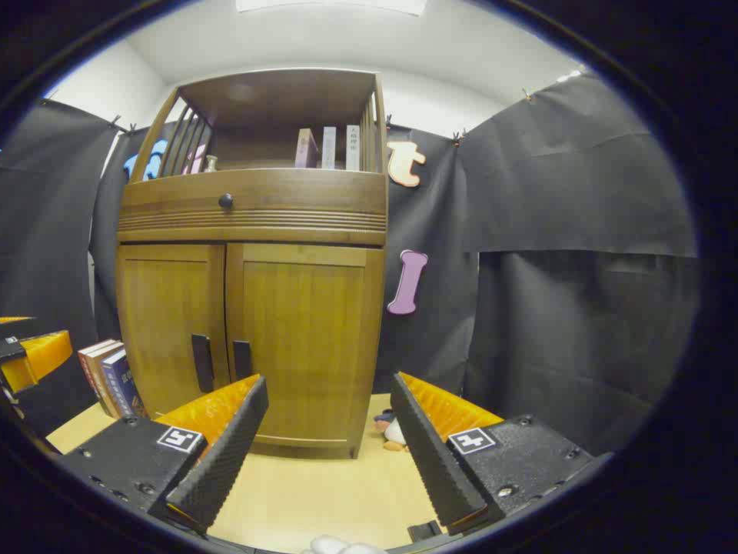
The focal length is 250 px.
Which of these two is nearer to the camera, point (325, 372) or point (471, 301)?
point (325, 372)

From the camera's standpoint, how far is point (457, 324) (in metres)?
1.108

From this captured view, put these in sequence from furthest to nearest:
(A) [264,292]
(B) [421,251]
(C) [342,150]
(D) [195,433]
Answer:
(B) [421,251], (C) [342,150], (A) [264,292], (D) [195,433]

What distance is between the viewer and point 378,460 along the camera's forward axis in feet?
1.613

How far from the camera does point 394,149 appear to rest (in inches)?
41.09

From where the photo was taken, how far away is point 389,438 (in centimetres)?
56.0

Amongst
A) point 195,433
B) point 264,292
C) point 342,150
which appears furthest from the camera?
point 342,150

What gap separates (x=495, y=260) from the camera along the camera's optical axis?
3.099 feet

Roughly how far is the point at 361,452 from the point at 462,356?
76.4 cm

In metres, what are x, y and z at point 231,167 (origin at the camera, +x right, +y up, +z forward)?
(-0.483, 0.467, 0.713)

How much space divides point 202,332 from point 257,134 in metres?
0.837

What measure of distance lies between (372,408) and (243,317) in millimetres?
635

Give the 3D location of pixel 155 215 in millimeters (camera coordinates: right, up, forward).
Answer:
(-413, 147, 333)

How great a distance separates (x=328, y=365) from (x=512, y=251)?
0.779 m

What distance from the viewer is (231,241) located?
14.91 inches

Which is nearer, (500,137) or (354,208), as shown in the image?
(354,208)

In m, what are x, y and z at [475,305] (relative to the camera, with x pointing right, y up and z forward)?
(0.527, -0.154, 1.120)

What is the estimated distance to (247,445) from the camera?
8.3 centimetres

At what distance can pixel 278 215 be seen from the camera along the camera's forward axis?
39.2cm

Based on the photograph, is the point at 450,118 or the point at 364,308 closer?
the point at 364,308

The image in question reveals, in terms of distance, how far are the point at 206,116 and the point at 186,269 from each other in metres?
0.752

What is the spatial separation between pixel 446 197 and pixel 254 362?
111.3 cm

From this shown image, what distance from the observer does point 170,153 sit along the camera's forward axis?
46.1cm
